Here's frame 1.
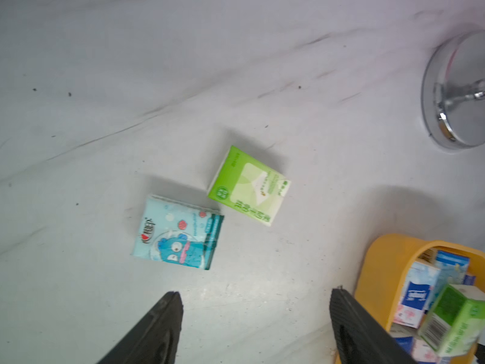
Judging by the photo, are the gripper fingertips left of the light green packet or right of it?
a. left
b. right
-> a
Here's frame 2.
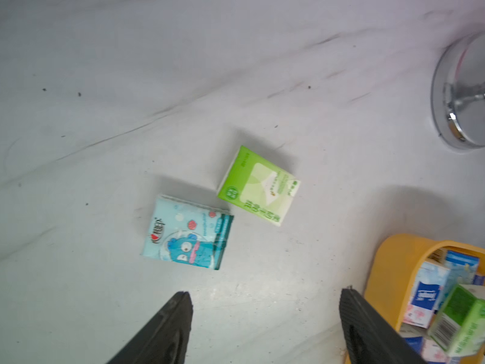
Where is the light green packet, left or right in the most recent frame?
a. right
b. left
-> a
